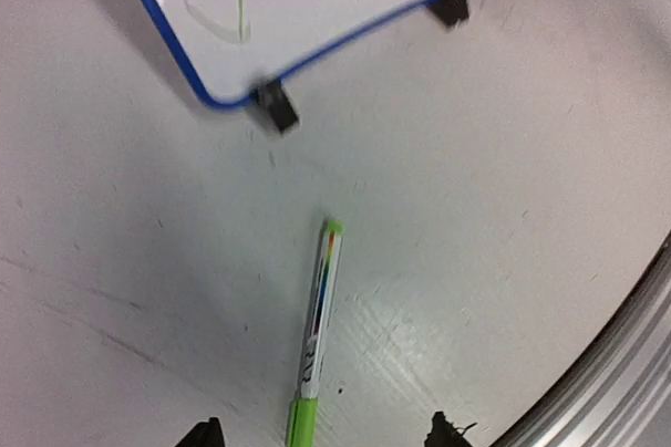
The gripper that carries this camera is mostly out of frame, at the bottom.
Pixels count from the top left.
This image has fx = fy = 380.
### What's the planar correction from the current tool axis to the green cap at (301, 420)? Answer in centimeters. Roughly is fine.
2 cm left, 11 cm down

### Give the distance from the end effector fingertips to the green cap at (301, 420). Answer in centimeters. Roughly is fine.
15 cm

